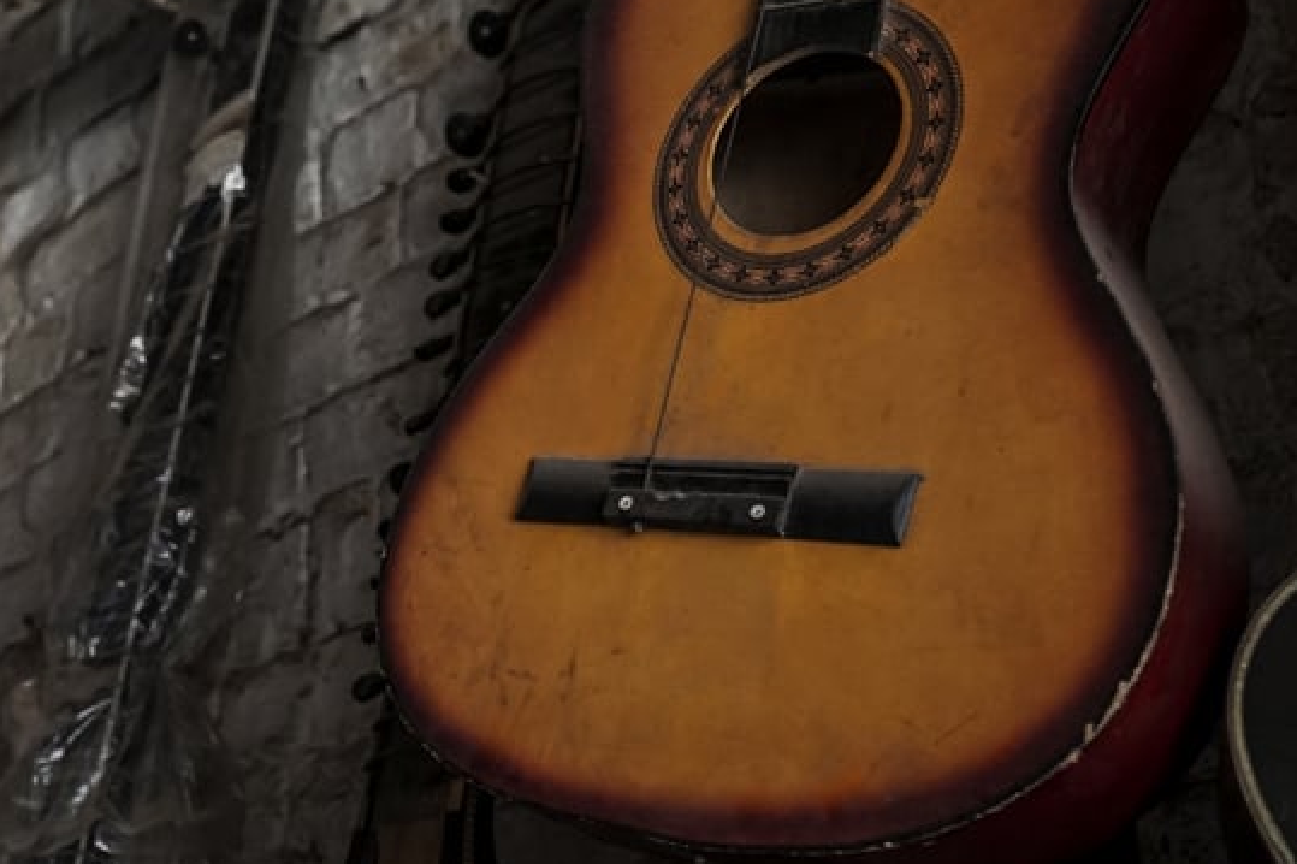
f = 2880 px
The guitar body at <857, 379> is at a depth of 1.20 m.
From the lens, the spot at <804, 367> is about 1.22 m away.
The camera's distance to the guitar bridge at <720, 496> comes out to 1.21 m.
Looking through the camera, the guitar rosette inlay at <857, 222> is about 1.25 m away.
Straight-line distance, the guitar rosette inlay at <857, 222> to the spot at <1262, 730>: 0.30 m.
The camera is separated from the spot at <102, 83> by 2.39 m.
Measured from the camera, the spot at <970, 737> is 1.12 m away.
